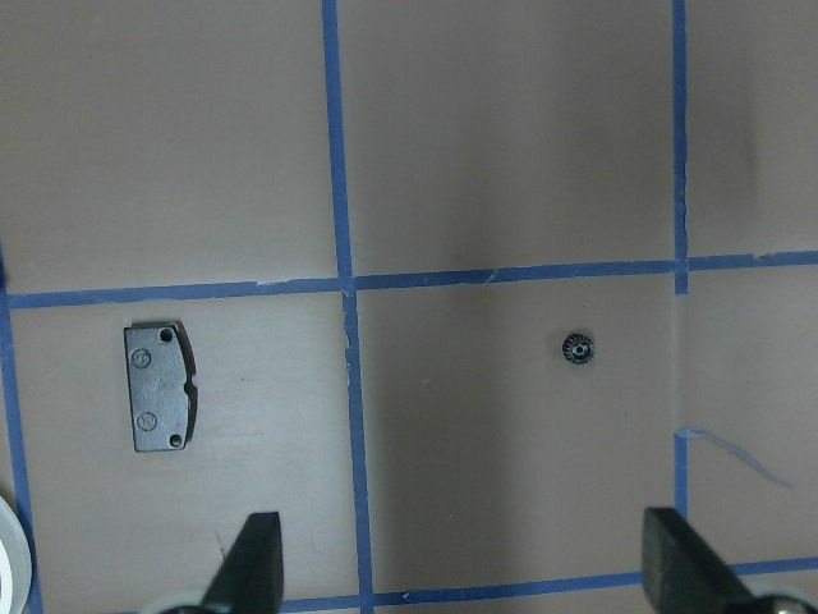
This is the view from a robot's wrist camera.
How should I move — left/right, up/down — so the gripper aims at the small black bearing gear seen at (578, 346) (metres)? Round it.
Answer: 0.11 m right / 0.00 m up
How far must you still advance to be level with the small black bearing gear seen at (578, 346) (metres)? Round it.
Answer: 0.27 m
